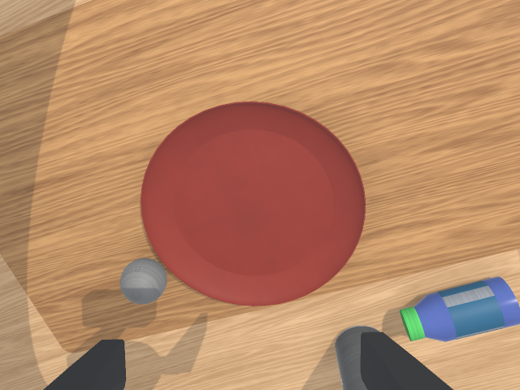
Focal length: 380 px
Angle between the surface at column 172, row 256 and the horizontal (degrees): 30
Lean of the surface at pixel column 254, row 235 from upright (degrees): 90
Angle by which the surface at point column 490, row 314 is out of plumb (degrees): 68
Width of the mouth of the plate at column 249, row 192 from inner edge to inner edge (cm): 19
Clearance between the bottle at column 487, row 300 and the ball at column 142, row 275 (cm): 23
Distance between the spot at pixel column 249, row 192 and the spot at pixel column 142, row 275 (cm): 12
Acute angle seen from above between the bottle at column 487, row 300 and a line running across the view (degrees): 20
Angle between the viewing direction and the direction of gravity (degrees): 23
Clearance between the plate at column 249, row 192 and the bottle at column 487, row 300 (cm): 8
